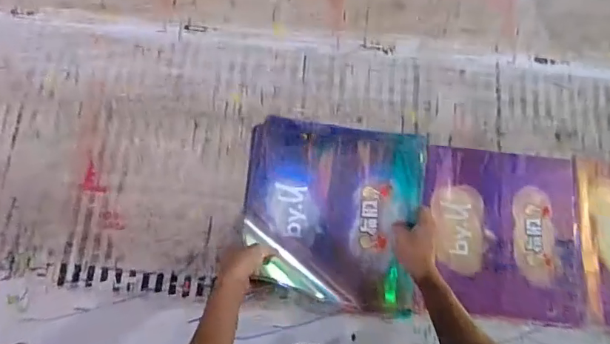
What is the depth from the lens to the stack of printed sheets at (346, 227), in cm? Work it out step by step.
Edges: (334, 125), (334, 303)
Real size parallel to the image plane ≈ 32.5 cm
Apparent size = 303 - 125 = 178 px
Focal length ≈ 490 px
Depth = focal length × real size / apparent size = 490 × 32.5 / 178 = 89.5 cm
